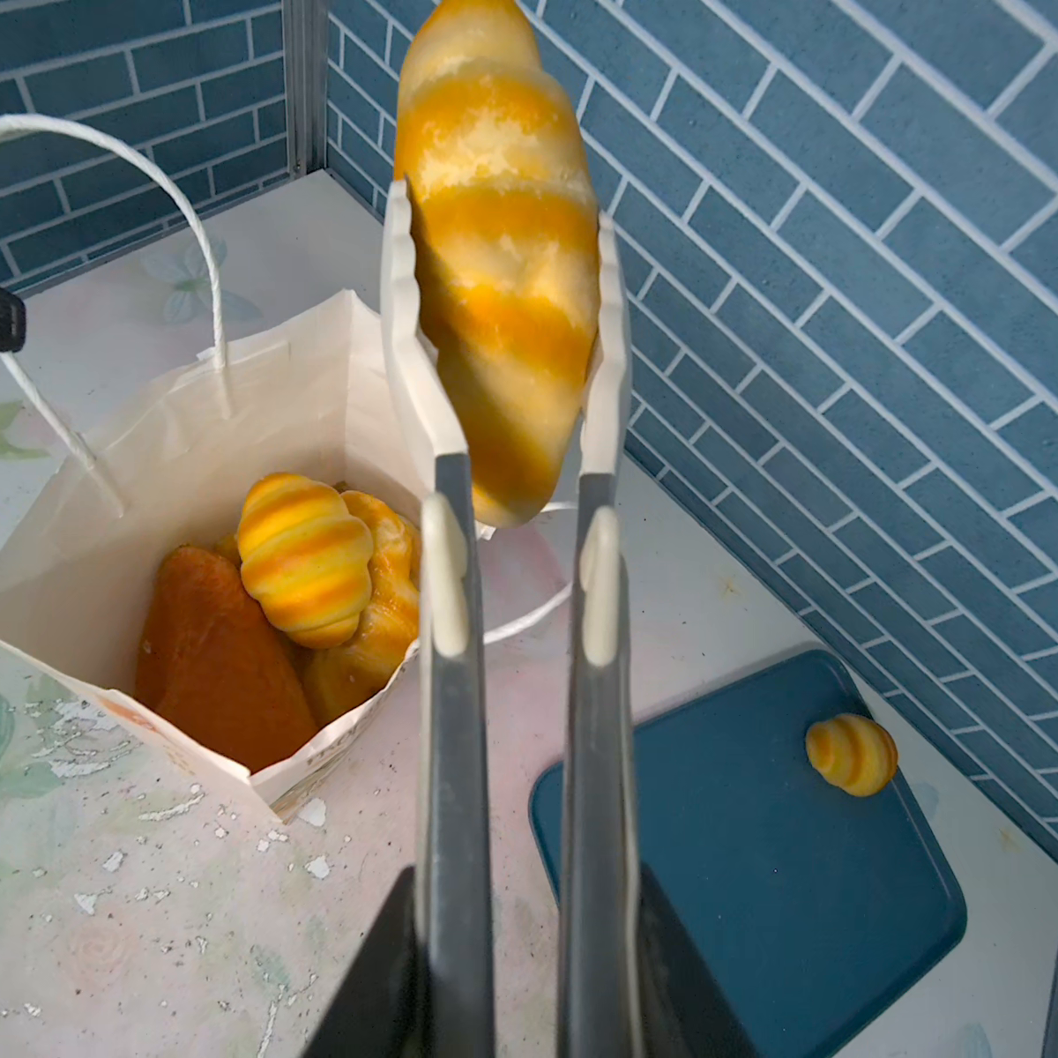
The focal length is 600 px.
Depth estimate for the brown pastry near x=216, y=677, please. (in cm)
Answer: 31.3 cm
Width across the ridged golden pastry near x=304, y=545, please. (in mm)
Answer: 65 mm
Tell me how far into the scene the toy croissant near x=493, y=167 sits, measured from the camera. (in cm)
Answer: 13.6 cm
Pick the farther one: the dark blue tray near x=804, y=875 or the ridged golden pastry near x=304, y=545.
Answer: the dark blue tray
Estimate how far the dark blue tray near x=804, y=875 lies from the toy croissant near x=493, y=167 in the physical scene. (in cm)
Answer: 59.3 cm
